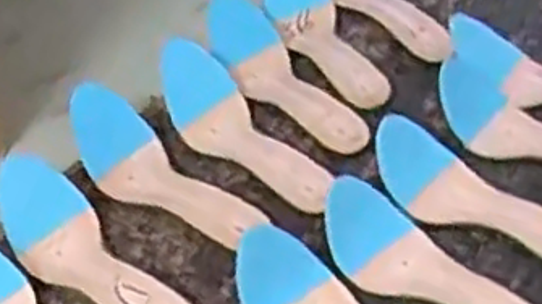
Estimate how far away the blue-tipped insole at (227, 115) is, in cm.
84.9
